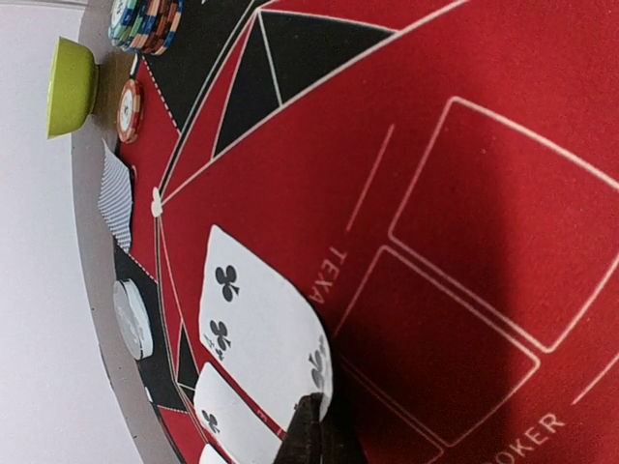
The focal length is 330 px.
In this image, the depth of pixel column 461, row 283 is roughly 64 mm.
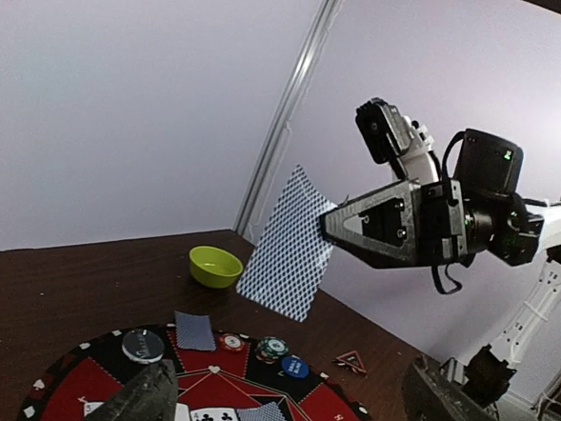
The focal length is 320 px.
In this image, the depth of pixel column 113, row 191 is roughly 607 mm.
